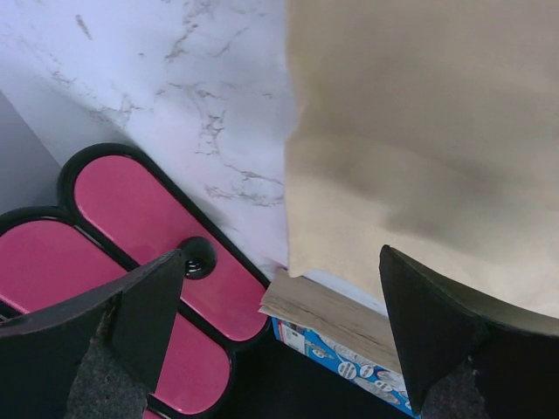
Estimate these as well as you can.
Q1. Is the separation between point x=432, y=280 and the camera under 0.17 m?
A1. yes

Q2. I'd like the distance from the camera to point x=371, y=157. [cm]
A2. 13.4 cm

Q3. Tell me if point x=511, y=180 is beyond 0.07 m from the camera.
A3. yes

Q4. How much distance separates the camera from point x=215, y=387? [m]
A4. 0.255 m

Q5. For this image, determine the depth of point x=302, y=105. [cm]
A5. 13.3 cm

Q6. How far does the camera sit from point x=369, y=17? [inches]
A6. 3.8 in

